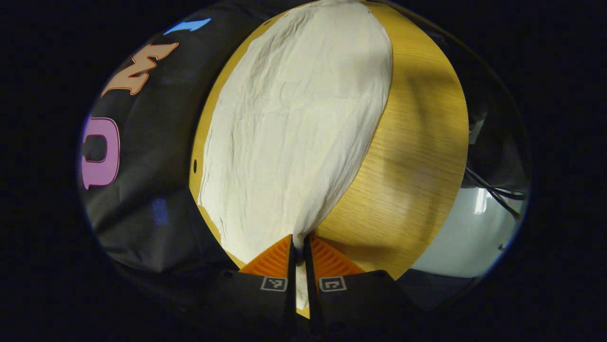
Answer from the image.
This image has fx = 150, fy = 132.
<question>Need the farther of the point at (258, 286) and the point at (261, 68) from the camera.</question>
<answer>the point at (261, 68)</answer>
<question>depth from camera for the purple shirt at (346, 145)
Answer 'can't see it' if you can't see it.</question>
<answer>can't see it</answer>
<question>Find the wooden table and give the pixel. Answer 'can't see it' if you can't see it.</question>
<answer>(417, 157)</answer>
<question>Is the point at (206, 232) less than 30 centimeters from the camera?</question>
<answer>nope</answer>
